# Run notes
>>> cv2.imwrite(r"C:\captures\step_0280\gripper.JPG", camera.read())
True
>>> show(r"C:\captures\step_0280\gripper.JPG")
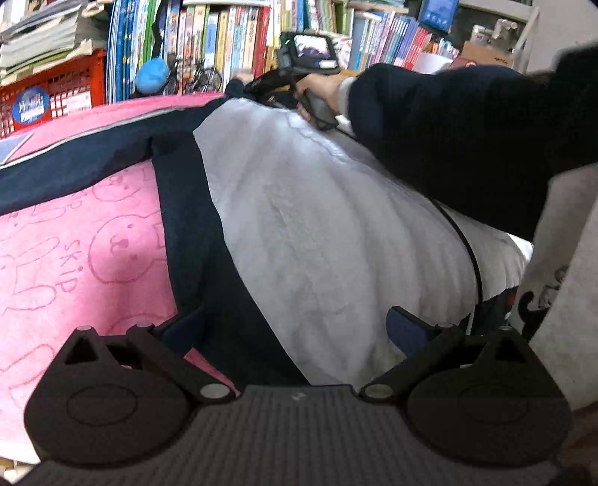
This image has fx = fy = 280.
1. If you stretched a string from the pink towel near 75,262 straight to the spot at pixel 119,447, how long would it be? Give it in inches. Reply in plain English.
Looks like 6.8 inches.
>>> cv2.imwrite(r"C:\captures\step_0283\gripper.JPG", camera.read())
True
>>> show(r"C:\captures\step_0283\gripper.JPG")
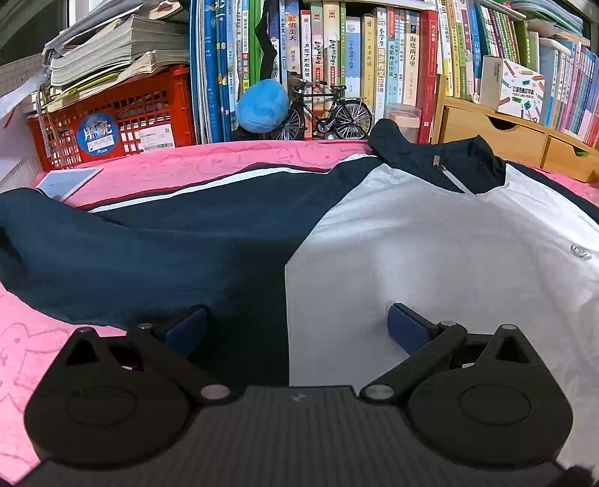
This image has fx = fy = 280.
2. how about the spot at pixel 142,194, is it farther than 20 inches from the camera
No.
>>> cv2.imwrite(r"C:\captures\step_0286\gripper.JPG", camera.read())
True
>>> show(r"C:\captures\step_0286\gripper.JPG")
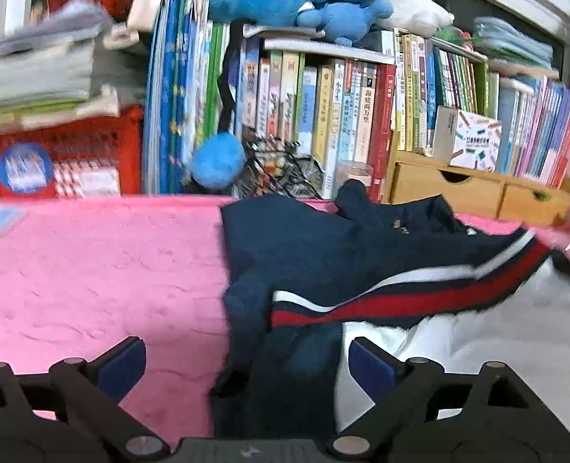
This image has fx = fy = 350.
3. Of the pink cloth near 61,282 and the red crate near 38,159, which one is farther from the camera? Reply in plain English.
It's the red crate.
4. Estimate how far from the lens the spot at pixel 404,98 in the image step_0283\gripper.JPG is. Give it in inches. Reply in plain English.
It's 14.6 inches away.
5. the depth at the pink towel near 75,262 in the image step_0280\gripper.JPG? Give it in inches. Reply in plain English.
The pink towel near 75,262 in the image step_0280\gripper.JPG sits about 6.0 inches away.
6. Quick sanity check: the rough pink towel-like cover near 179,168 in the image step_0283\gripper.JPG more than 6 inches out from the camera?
Yes.
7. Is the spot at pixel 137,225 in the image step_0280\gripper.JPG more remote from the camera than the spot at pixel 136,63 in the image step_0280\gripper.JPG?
No.
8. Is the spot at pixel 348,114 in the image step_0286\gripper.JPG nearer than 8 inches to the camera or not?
No.
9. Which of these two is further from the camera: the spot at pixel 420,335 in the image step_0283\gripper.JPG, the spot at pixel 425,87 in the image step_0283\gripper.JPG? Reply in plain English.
The spot at pixel 425,87 in the image step_0283\gripper.JPG lies farther out.
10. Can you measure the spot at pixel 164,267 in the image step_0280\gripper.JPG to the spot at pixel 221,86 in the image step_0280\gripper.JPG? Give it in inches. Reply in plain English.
The distance is about 21.7 inches.
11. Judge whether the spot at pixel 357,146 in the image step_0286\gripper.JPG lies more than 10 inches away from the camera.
Yes.
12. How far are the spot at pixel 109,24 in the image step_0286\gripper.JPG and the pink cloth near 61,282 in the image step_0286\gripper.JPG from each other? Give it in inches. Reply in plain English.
Somewhere around 13.1 inches.
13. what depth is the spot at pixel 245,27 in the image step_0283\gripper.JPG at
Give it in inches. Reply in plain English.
The depth is 11.4 inches.
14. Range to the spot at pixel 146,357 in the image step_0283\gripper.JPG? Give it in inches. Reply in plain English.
It's about 2.7 inches away.
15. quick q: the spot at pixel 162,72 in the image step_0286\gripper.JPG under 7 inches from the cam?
No.
